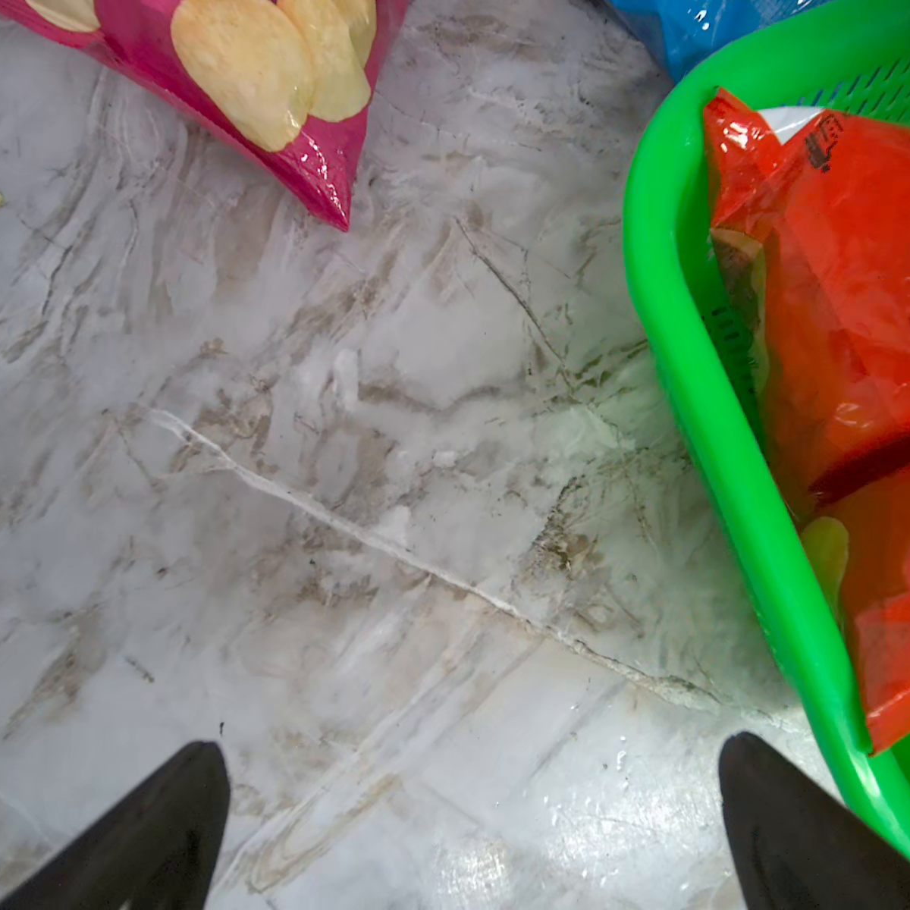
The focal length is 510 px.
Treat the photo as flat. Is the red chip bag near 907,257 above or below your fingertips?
above
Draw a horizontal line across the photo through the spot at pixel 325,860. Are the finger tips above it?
yes
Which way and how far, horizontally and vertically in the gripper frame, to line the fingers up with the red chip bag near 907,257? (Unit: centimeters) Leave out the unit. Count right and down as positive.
(13.1, -7.3)
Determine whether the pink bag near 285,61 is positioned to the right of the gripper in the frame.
no
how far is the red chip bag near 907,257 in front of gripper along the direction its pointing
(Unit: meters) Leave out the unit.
0.101
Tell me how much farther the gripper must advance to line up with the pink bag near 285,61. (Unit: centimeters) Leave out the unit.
19.0
